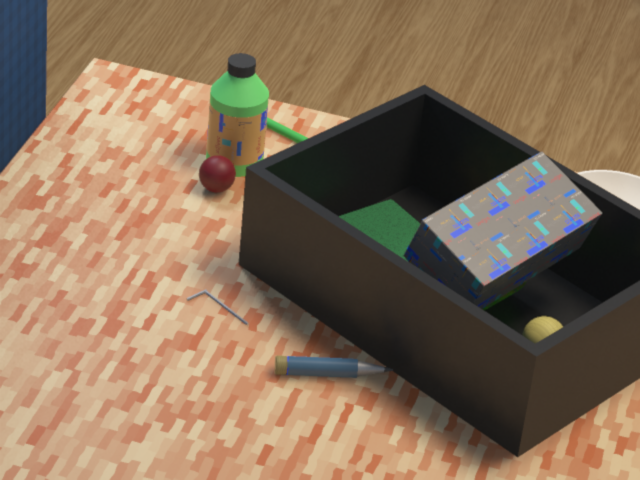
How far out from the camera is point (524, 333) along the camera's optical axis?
6.688 feet

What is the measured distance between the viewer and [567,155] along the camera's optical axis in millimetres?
3852

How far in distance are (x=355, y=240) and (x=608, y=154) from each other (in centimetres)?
194.8

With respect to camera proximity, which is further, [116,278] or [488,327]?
[116,278]

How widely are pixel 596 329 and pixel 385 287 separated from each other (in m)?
0.20

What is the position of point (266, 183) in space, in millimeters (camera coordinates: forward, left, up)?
(2058, 53, 55)

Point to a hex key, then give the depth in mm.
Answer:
(219, 302), 2083 mm

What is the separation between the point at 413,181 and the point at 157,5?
198.2cm

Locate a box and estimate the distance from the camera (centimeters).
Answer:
(504, 231), 200.5 centimeters

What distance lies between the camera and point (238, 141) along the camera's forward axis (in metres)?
2.25

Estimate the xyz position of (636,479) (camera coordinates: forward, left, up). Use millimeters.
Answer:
(1924, -291, -220)

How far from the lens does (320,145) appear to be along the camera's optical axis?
2.12 meters

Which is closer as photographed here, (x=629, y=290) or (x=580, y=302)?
(x=629, y=290)

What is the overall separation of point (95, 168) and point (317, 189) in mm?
263

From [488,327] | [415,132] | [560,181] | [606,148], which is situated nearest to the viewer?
[488,327]

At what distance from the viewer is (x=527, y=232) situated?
2013 millimetres

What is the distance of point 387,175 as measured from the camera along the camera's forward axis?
223.8cm

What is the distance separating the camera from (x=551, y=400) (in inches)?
75.94

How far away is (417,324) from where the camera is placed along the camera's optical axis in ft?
6.46
